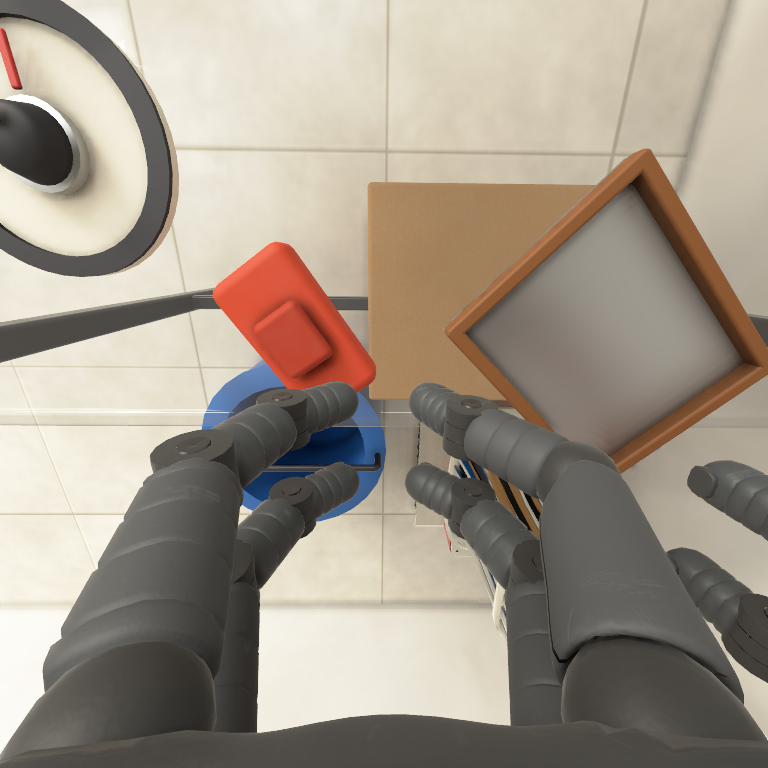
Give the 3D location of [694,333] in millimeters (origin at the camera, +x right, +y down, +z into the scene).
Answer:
(266, -43, 281)

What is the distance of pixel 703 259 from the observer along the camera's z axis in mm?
245

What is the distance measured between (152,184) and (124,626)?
0.294m

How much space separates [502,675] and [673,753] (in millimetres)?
1633

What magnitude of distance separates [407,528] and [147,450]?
3.308 feet

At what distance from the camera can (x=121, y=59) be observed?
0.691ft

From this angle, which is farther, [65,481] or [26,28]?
[65,481]

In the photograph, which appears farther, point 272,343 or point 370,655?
point 370,655

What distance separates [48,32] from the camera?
209mm

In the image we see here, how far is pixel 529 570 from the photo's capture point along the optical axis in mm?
89

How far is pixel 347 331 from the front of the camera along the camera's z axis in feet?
0.851

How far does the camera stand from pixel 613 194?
0.230 meters

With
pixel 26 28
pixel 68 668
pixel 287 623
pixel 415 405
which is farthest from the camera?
pixel 287 623

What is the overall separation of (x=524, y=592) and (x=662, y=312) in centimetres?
29.6

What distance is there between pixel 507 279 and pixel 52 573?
81.05 inches

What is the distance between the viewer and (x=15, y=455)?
1.175m

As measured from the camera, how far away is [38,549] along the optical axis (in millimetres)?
1330

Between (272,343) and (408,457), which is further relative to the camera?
(408,457)

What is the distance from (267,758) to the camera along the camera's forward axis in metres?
0.028

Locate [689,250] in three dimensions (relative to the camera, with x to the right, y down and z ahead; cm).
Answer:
(22.7, -9.9, 24.4)

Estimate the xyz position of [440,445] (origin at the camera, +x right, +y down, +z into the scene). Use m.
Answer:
(0.177, 0.193, 1.029)

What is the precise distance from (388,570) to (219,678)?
1515mm

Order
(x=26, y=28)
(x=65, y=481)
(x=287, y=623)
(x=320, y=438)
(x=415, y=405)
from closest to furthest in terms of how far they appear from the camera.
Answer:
(x=415, y=405), (x=26, y=28), (x=320, y=438), (x=65, y=481), (x=287, y=623)
